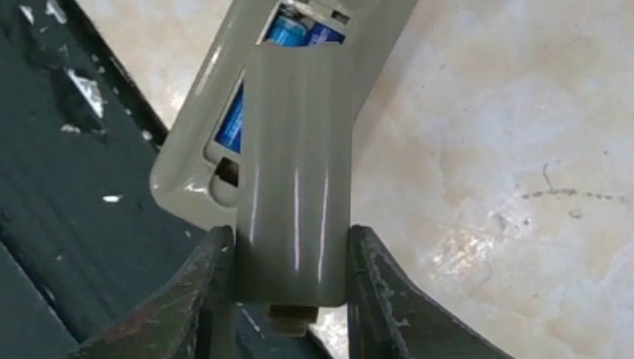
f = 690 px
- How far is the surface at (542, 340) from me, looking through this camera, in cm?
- 23.3 cm.
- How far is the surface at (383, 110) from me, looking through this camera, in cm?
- 22.2 cm.
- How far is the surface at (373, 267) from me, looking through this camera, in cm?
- 11.7 cm.
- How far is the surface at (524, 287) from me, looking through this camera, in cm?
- 23.0 cm.
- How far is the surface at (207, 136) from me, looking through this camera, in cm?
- 20.5 cm.
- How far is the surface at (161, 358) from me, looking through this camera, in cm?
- 8.0 cm.
